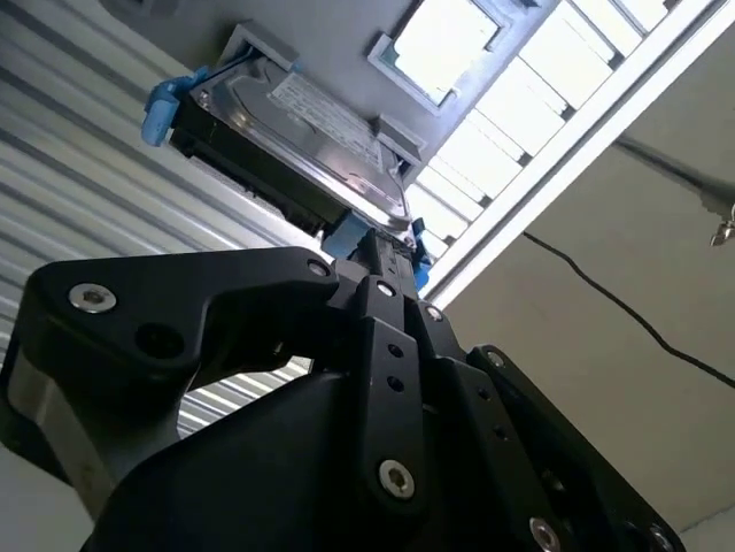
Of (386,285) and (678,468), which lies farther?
(678,468)

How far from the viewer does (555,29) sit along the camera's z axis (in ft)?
0.894

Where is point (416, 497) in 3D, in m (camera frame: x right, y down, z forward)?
(0.007, 0.032, 0.064)

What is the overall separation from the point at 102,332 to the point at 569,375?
1.326m

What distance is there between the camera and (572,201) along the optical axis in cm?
86.8

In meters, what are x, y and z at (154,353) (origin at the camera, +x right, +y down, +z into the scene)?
(-0.034, 0.013, 0.073)

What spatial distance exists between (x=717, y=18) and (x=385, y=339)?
31.7 cm

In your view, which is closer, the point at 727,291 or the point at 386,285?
the point at 386,285

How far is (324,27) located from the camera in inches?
10.46

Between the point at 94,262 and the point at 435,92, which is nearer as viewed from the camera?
the point at 94,262

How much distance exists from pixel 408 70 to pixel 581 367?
1142mm

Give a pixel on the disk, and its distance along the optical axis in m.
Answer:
[311, 128], 0.193 m

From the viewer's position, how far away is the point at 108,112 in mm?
296

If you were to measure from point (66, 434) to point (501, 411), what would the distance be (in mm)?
76

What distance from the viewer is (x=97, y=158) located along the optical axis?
313 mm

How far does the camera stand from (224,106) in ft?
0.520

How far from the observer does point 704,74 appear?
1.951 feet

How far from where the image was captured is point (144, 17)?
264mm
